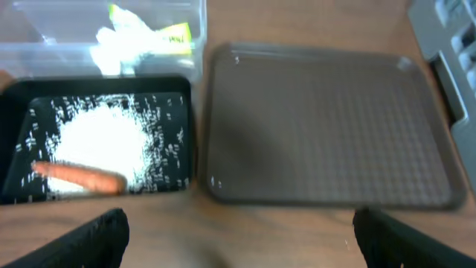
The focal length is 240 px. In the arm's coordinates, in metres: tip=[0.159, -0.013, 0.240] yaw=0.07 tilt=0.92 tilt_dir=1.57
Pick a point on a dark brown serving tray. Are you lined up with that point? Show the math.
Dark brown serving tray: pixel (326, 135)
Going straight down, the gripper lands at: (221, 242)
Offset right in the picture ≈ 0.164 m
Offset up in the picture ≈ 0.163 m
Picture right, in the arm's axes = (cos(yaw), sin(yaw)) = (cos(0.07), sin(0.07)) = (0.998, 0.070)
Picture up, in the arm's axes = (-sin(yaw), cos(yaw)) = (-0.070, 0.998)
Move = offset right × picture right + offset up × picture up = 0.164 × (0.998, 0.070) + 0.163 × (-0.070, 0.998) = (0.152, 0.174) m
New position = tip + move = (0.159, -0.013) + (0.152, 0.174) = (0.311, 0.161) m
Distance to move = √(0.152² + 0.174²) = 0.231 m
Lined up (within 0.02 m)? 0.231 ≥ 0.02, so no
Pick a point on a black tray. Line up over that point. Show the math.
Black tray: pixel (28, 95)
Going straight down, the gripper lands at: (221, 242)
Offset right in the picture ≈ -0.312 m
Offset up in the picture ≈ 0.204 m
Picture right, in the arm's axes = (cos(yaw), sin(yaw)) = (cos(0.07), sin(0.07)) = (0.998, 0.070)
Picture up, in the arm's axes = (-sin(yaw), cos(yaw)) = (-0.070, 0.998)
Move = offset right × picture right + offset up × picture up = -0.312 × (0.998, 0.070) + 0.204 × (-0.070, 0.998) = (-0.326, 0.182) m
New position = tip + move = (0.159, -0.013) + (-0.326, 0.182) = (-0.167, 0.169) m
Distance to move = √((-0.326)² + 0.182²) = 0.373 m
Lined up before the move (within 0.02 m)? 0.373 ≥ 0.02, so no
